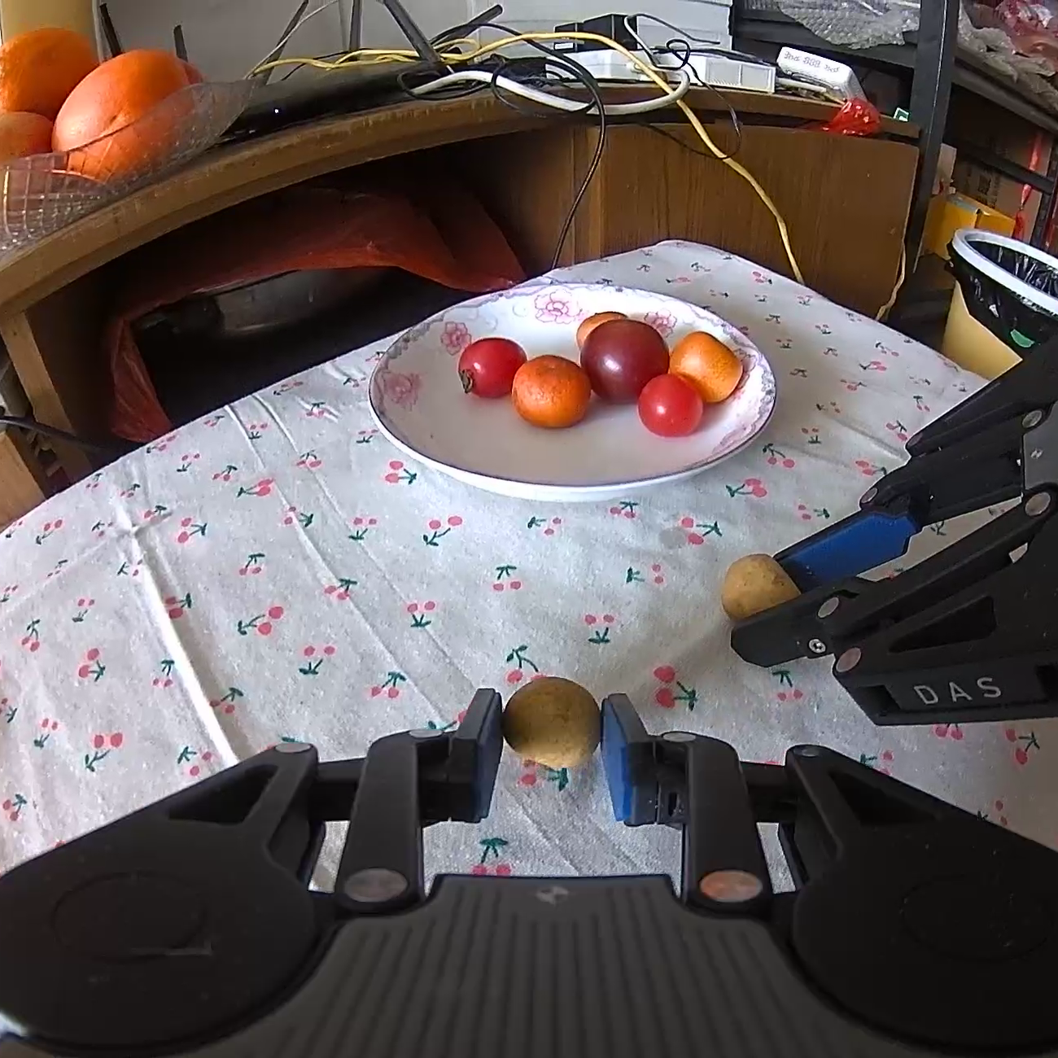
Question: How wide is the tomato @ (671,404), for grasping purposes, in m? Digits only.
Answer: 0.03

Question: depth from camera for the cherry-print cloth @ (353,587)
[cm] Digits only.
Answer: 22

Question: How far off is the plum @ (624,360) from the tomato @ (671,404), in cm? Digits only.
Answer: 3

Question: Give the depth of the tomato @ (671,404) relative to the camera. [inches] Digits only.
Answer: 10

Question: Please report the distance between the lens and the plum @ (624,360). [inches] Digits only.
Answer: 10

